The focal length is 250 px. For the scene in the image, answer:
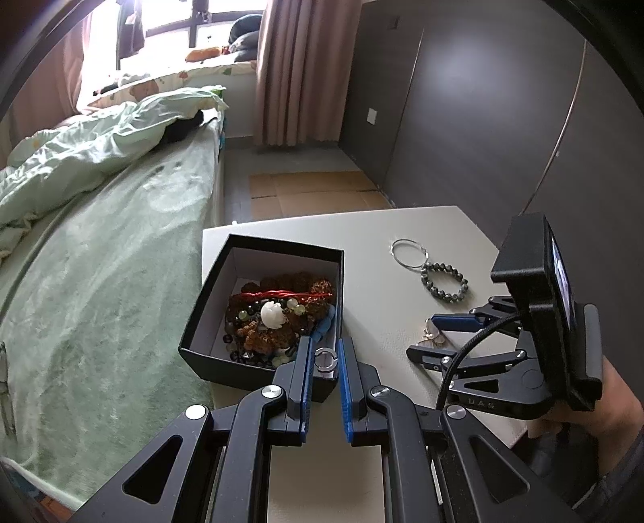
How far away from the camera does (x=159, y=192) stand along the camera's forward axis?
0.35 m

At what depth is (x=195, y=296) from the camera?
233 millimetres

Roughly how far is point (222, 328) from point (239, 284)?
0.158 feet

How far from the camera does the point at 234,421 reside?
2.43 inches

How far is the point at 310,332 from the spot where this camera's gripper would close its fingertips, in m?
0.06

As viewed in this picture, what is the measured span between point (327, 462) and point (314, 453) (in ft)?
0.04

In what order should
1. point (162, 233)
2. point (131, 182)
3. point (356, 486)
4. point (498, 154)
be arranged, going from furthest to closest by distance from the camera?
point (498, 154), point (131, 182), point (162, 233), point (356, 486)

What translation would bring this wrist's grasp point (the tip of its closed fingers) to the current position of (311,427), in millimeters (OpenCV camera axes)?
(-9, 77, 35)

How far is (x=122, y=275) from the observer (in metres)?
0.22

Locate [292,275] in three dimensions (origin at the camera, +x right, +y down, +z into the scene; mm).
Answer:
(-30, -4, 230)

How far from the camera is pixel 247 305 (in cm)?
18.6

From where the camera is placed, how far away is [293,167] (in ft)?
4.45

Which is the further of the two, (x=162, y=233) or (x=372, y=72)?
(x=372, y=72)

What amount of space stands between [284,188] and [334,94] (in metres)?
0.78

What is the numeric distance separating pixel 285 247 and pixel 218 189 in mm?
627

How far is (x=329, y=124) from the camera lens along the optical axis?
4.761 feet

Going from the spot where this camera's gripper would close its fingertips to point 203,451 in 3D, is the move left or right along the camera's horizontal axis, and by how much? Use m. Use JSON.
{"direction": "left", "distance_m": 0.034}

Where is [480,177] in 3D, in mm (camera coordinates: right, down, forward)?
(523, -343, 656)

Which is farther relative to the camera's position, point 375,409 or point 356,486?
point 356,486

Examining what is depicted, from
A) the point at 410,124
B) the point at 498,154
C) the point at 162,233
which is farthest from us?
the point at 410,124

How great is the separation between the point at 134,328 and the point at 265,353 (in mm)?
144

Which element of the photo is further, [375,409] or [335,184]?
[335,184]

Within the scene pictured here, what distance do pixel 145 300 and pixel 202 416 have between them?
0.701 ft

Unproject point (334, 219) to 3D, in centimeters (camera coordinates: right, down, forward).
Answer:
(1.5, -8.2, 33.3)

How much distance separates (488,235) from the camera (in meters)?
0.68

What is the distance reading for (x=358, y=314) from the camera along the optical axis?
9.49 inches

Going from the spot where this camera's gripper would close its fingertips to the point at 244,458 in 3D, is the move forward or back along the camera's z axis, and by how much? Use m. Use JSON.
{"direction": "back", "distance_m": 0.082}
